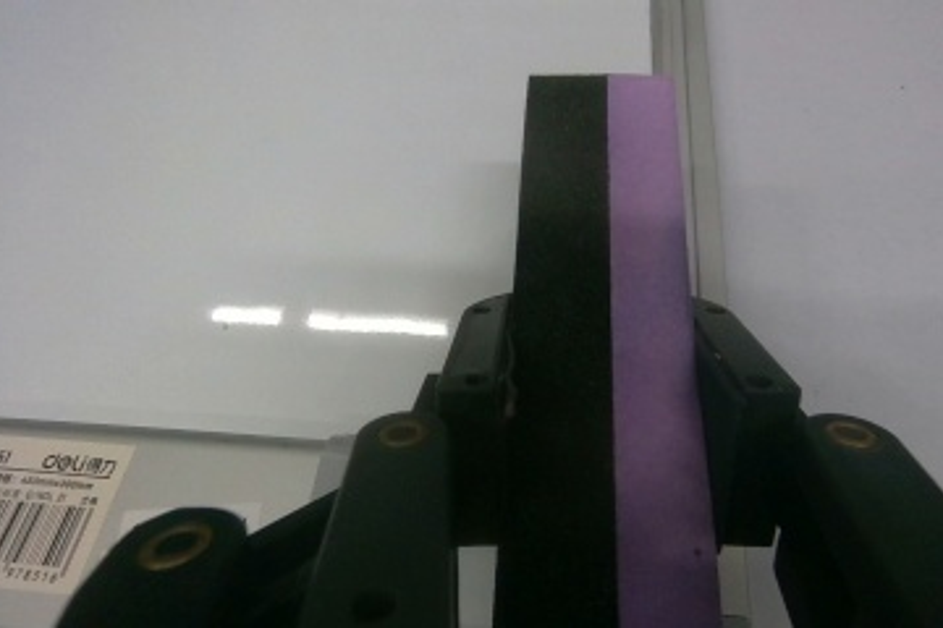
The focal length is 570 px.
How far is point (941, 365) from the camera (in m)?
0.141
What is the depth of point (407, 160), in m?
0.172
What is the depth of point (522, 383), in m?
0.089
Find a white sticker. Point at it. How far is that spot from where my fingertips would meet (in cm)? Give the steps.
Where the fingertips would meet: pixel (581, 346), depth ≈ 11.2 cm
White sticker: pixel (45, 503), depth ≈ 13.1 cm
Ahead = object depth - fingertip depth = 13.1 - 11.2 = 1.9 cm
Right of the fingertips ≈ -12.3 cm
Down from the fingertips ≈ 3.8 cm
Distance = √(ahead² + right² + down²) = √(1.9² + (-12.3)² + 3.8²) = 13.0 cm
